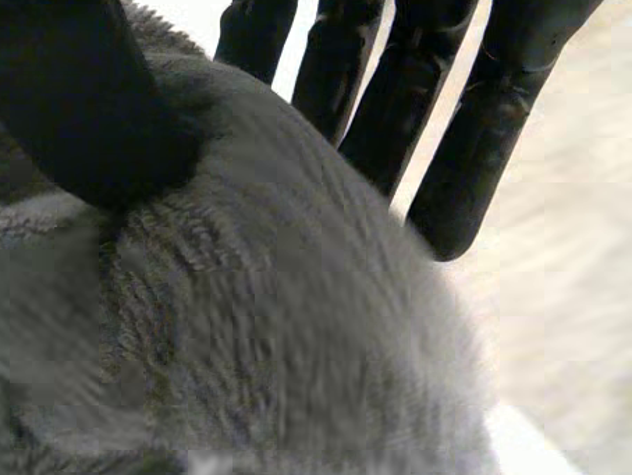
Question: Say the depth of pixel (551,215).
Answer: 0.654 meters

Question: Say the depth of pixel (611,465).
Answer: 0.569 meters

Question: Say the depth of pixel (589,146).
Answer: 0.644 meters

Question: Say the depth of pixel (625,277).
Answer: 0.599 meters

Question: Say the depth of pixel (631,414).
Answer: 0.570 meters

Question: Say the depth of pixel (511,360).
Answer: 0.649 meters

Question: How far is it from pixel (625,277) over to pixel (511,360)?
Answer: 0.149 meters

